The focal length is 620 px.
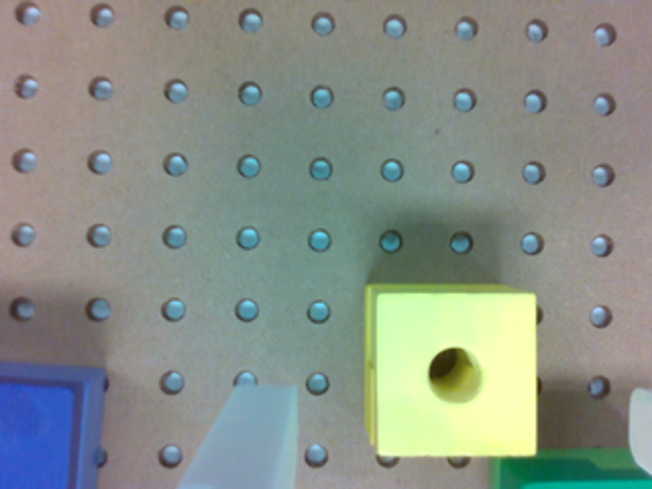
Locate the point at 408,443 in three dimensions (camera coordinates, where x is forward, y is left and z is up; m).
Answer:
(0.185, -0.024, -0.059)

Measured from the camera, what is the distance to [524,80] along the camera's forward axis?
0.218 m

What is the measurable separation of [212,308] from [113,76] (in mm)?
85

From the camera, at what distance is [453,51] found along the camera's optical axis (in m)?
0.216

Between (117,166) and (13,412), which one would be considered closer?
(13,412)

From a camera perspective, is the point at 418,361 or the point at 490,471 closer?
the point at 418,361

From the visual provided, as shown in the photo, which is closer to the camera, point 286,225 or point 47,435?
point 47,435

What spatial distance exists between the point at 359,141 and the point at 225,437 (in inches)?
4.95

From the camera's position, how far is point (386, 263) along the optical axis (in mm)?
215

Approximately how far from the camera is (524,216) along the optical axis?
218mm

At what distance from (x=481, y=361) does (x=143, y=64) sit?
14.6 centimetres

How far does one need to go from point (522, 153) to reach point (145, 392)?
152 millimetres

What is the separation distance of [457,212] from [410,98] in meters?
0.043

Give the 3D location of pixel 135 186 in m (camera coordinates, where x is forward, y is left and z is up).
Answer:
(0.211, 0.065, 0.019)

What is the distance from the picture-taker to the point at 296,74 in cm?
21.4

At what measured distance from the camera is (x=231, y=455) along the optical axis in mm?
108

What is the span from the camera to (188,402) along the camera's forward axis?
0.212m

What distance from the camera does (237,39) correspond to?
8.38 inches

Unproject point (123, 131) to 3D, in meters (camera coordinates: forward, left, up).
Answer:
(0.211, 0.069, 0.038)

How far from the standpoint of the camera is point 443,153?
21.6cm

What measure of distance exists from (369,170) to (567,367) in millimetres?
97
